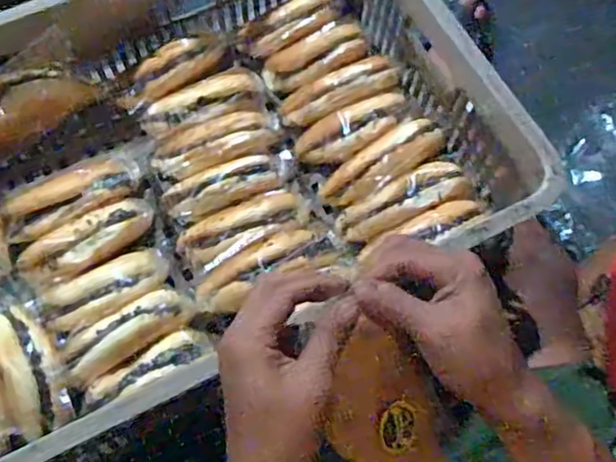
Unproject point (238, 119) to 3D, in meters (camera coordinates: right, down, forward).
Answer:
(-0.073, -0.116, 0.645)

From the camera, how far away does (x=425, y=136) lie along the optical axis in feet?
2.11

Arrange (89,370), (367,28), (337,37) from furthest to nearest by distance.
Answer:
(367,28) > (337,37) > (89,370)

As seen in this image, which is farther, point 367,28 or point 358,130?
point 367,28

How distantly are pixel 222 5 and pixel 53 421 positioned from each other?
1.618ft

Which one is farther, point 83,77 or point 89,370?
point 83,77

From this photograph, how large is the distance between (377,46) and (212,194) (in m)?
0.30

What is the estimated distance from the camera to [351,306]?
0.38 m

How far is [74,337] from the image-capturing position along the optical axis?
0.56 metres

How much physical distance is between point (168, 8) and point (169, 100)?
134 mm

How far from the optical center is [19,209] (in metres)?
0.62

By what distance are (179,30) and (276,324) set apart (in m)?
0.48

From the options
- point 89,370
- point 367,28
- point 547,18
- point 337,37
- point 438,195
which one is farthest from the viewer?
point 547,18

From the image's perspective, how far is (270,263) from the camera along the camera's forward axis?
58.4 cm

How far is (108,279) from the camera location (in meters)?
0.61

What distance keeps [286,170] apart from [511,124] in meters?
0.23

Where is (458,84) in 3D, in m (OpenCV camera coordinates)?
(0.154, -0.149, 0.639)

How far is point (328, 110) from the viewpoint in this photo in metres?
0.68

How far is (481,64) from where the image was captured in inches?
23.73

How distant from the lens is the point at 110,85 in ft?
2.38

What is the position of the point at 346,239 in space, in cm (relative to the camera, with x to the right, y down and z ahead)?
(4.0, 0.9, 65.2)

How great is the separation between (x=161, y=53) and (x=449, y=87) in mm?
313

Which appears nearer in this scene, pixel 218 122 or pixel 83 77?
pixel 218 122
